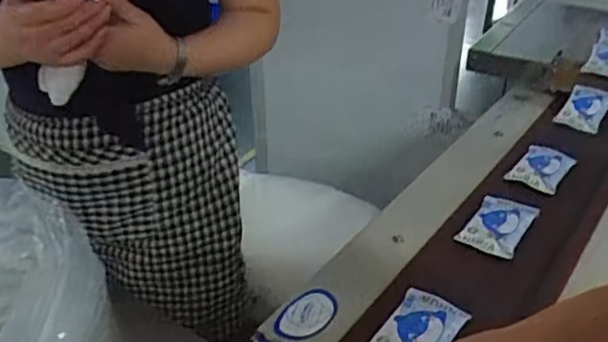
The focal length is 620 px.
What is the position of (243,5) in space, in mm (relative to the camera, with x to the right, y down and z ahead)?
(-96, -263, 981)

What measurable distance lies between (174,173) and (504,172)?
1.974ft

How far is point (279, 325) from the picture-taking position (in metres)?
0.811

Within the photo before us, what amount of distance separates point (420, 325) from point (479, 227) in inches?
10.17

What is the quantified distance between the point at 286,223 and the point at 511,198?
60.2 cm

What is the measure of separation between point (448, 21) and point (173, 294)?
955 millimetres

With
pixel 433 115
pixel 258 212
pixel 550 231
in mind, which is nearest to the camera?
pixel 550 231

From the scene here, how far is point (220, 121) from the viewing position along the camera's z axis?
965mm

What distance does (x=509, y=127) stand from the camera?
1.352m

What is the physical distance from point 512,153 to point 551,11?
73.9cm

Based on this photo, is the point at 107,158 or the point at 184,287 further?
the point at 184,287

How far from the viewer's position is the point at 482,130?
1331 millimetres

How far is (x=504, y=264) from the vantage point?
0.915 metres

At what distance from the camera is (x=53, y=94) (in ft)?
2.719

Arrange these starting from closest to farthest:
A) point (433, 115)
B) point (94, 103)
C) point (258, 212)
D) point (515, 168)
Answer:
1. point (94, 103)
2. point (515, 168)
3. point (258, 212)
4. point (433, 115)

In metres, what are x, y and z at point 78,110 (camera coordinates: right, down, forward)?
(-0.313, -0.084, 0.859)

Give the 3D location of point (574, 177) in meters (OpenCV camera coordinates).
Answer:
(0.492, 0.011, 1.126)

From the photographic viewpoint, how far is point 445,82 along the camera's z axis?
1.697 meters

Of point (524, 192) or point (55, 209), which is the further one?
point (524, 192)

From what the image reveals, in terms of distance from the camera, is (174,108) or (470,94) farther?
(470,94)

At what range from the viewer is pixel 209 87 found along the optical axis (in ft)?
3.132

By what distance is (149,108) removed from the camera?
2.874 ft

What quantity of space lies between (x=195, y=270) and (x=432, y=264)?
1.230 ft
